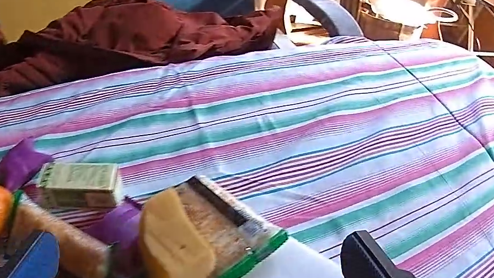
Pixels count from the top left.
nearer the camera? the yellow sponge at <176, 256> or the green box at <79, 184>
The yellow sponge is nearer the lens.
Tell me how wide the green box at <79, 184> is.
Probably around 4.0 centimeters.
